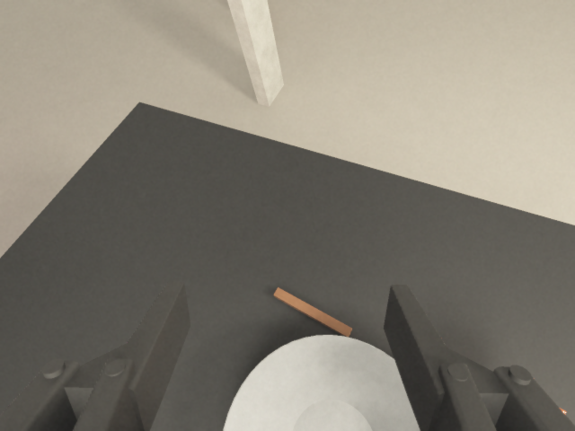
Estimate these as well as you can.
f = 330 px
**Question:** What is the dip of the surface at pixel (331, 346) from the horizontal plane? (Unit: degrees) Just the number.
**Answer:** 44

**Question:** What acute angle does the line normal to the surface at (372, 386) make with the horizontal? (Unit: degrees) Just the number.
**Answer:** 47

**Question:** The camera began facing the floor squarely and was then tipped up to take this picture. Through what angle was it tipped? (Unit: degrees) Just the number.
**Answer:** 30

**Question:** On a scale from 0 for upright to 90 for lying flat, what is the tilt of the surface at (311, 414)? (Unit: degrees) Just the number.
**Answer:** 90

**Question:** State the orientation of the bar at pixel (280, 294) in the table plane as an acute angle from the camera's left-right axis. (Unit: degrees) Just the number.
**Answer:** 31

